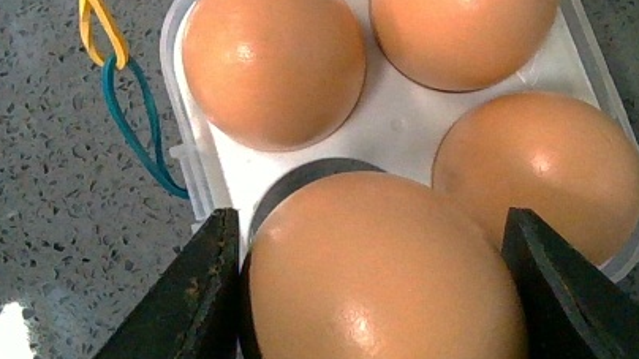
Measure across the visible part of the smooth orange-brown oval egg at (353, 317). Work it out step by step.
True size ≈ 3.6 cm
Opposite edges: (252, 317), (522, 317)
Apparent size = 522 - 252 = 270 px
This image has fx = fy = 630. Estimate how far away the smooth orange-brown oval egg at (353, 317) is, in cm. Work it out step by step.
Depth = focal length × true size / apparent size = 630 × 3.6 / 270 = 8.4 cm
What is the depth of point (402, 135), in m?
0.15
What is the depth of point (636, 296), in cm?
17.3
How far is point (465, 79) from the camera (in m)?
0.14
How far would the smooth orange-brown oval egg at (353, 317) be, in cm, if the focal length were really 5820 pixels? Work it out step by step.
Depth = focal length × true size / apparent size = 5820 × 3.6 / 270 = 77.6 cm
